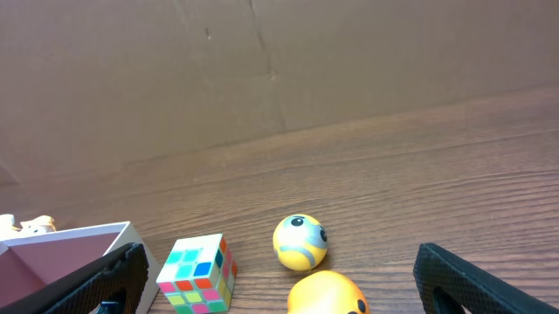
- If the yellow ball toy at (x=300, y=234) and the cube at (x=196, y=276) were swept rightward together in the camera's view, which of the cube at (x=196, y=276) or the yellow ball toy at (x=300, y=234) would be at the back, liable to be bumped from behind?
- the cube
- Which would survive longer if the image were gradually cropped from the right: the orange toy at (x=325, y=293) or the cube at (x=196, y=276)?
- the cube
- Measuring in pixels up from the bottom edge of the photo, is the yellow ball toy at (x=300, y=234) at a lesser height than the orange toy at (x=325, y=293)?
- no
